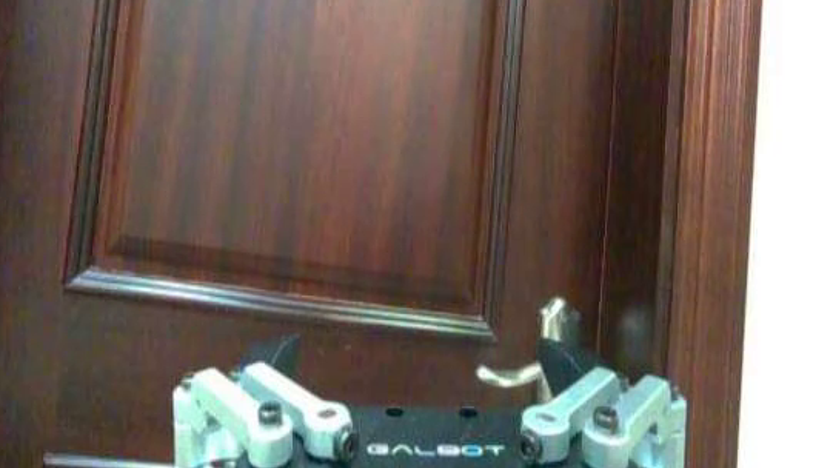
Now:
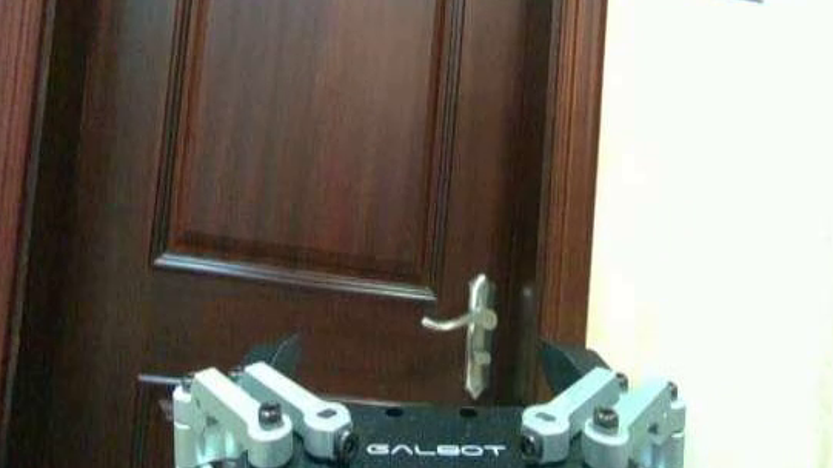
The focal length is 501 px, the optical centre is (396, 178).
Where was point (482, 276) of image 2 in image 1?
[560, 302]
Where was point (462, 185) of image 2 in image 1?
[530, 169]
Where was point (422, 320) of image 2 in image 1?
[478, 371]
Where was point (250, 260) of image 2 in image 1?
[218, 280]
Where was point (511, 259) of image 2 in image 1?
[602, 282]
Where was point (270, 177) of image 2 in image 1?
[249, 155]
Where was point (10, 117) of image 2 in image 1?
out of view
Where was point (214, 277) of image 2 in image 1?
[164, 304]
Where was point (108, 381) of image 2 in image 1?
out of view
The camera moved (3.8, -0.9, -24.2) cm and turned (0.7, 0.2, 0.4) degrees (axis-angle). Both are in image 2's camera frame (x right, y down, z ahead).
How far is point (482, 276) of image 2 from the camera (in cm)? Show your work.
Same point in image 1: (560, 302)
Lens distortion: small, but non-square pixels can throw off triangulation
Estimated depth ≈ 76.7 cm
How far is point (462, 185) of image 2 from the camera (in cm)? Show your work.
Same point in image 1: (530, 169)
Lens distortion: small
Corrected for the turn = (530, 169) rotated by (-0.7, -0.2, -0.4) degrees = (528, 174)
Disparity in x = 528 − 462 = 66 px
Pixels from centre = 528 − 396 = 132 px
Depth = (focal length × move right − pixels from centre × move ahead) ÷ disparity = (501 × 3.8 − 132 × (-24.2)) ÷ 66 = (1903.8 − (-3194.4)) ÷ 66 = 5098.2 ÷ 66 = 77.2 cm
